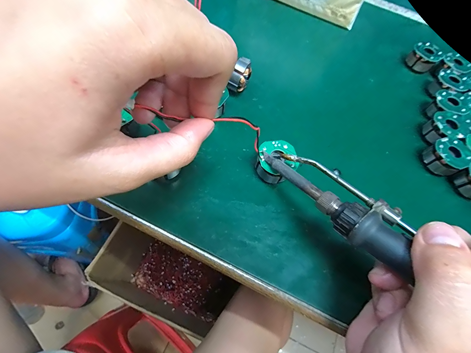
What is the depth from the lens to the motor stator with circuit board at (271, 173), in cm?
19.3
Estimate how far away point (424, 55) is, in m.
0.270
